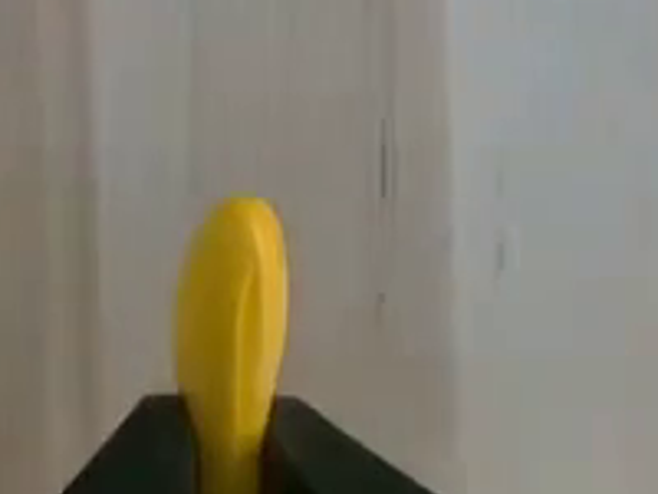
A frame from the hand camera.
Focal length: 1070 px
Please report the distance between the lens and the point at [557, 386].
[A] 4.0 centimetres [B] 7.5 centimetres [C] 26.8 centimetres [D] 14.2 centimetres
[D]
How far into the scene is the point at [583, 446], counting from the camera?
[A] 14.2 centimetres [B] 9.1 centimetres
[A]
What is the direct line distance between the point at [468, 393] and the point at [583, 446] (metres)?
0.016 metres.
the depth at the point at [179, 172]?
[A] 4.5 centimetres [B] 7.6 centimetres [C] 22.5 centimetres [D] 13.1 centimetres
[D]
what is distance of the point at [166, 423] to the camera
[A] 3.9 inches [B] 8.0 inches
[A]
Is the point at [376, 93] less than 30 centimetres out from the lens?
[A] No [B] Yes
[B]
